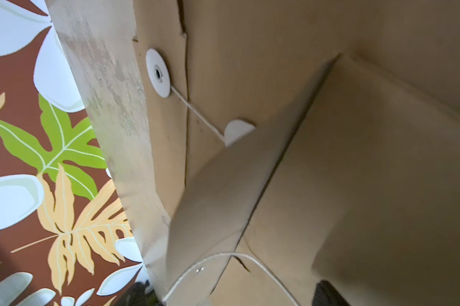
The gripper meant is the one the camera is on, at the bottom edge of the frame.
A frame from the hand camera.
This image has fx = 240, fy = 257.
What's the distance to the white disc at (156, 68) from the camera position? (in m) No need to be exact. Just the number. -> 0.13
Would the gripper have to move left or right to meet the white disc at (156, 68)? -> left
